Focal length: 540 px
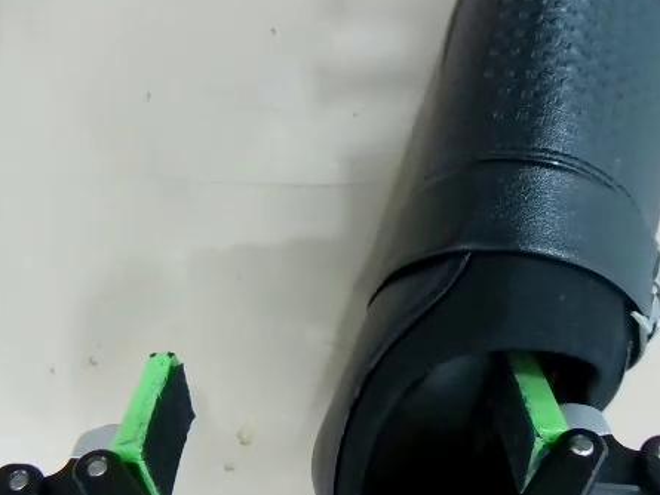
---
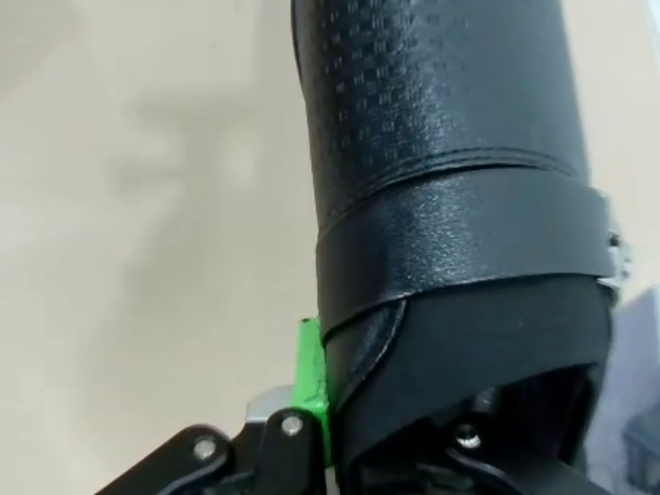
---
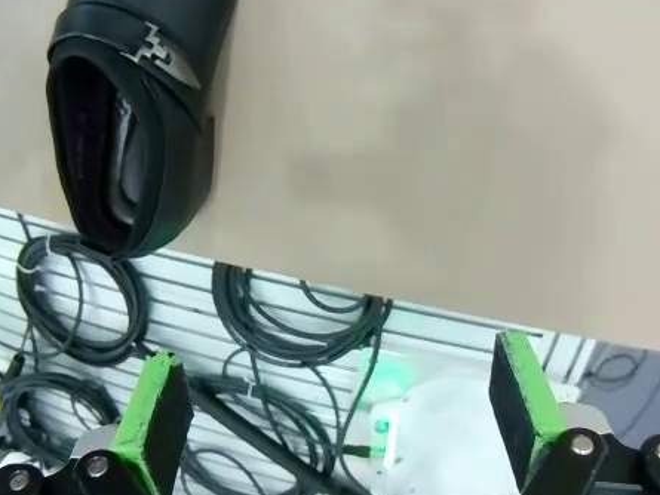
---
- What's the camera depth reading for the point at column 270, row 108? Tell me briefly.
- It's roughly 32.7cm from the lens.
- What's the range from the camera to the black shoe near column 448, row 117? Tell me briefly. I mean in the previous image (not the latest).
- It's 10.2cm away.
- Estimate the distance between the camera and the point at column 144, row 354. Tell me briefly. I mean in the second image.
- Somewhere near 30.3cm.
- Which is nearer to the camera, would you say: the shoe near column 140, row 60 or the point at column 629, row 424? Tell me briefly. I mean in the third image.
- The nearer one is the shoe near column 140, row 60.
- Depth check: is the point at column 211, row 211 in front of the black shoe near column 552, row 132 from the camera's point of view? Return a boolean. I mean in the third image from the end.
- False
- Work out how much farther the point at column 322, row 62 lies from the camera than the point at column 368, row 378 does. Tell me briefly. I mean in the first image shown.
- Estimated 6.0cm.
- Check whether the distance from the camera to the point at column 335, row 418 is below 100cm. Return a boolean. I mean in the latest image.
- True
